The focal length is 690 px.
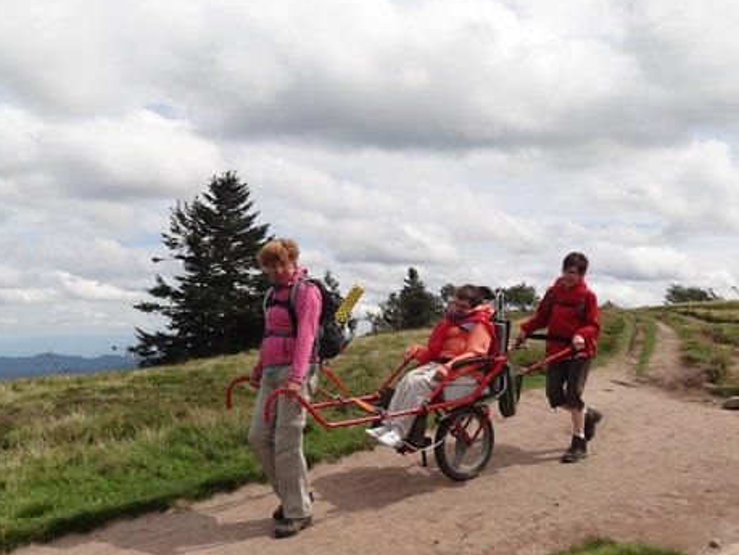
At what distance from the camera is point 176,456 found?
9995 mm

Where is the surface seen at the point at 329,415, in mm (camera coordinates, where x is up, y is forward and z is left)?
(-2309, 11417, 667)

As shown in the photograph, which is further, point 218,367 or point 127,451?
point 218,367

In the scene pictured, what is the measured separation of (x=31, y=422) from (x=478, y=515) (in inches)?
427

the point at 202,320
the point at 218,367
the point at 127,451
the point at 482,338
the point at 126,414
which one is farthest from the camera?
the point at 202,320

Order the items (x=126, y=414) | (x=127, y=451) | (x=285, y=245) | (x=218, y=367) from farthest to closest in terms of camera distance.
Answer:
(x=218, y=367)
(x=126, y=414)
(x=127, y=451)
(x=285, y=245)

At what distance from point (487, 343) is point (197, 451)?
4.59 meters

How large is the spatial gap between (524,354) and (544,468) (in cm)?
983

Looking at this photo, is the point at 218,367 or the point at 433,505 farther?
the point at 218,367

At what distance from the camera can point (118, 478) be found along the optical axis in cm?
924

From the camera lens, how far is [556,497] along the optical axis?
23.9ft

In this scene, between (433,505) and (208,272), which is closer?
(433,505)

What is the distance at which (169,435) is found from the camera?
1062cm

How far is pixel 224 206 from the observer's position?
5812cm

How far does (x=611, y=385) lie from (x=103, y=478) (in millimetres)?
10049

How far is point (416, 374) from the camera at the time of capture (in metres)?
8.04

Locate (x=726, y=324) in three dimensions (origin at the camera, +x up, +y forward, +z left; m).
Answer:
(-1.70, 24.58, -12.86)

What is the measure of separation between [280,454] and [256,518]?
1.03 meters

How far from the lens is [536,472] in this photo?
27.2 feet

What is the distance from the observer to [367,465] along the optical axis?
29.7 feet

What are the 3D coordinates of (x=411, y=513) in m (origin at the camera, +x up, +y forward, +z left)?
(-2.48, 7.15, -0.44)

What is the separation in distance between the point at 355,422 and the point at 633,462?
3.51 metres

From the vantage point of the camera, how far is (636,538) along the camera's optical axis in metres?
6.09
